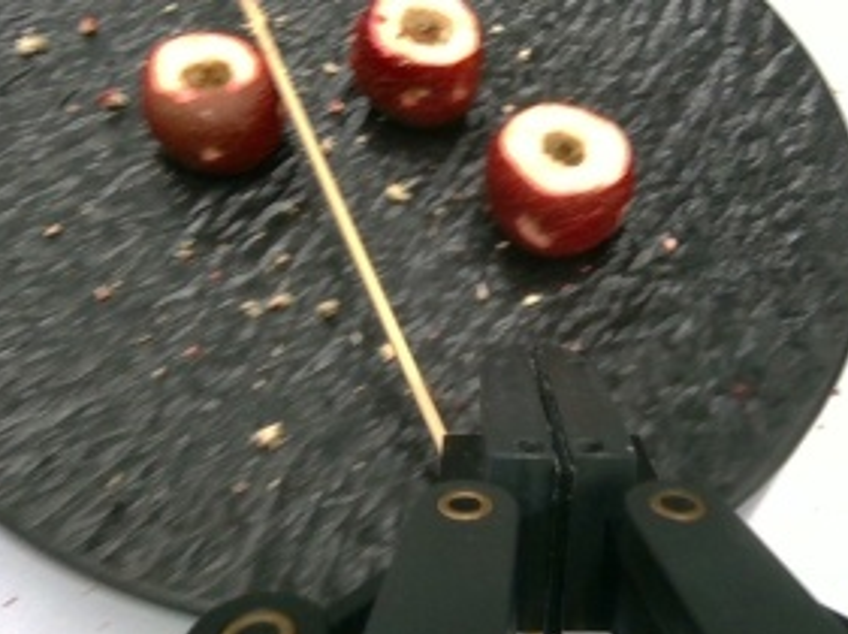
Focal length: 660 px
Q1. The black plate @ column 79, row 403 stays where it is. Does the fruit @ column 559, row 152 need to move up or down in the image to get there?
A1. Down.

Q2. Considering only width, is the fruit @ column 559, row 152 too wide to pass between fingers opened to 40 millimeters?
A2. No.

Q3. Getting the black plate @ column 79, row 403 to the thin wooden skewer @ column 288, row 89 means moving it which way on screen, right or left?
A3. Right.

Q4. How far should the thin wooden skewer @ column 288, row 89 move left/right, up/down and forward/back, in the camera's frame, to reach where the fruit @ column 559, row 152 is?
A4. 62 millimeters right; 20 millimeters down; 16 millimeters back.

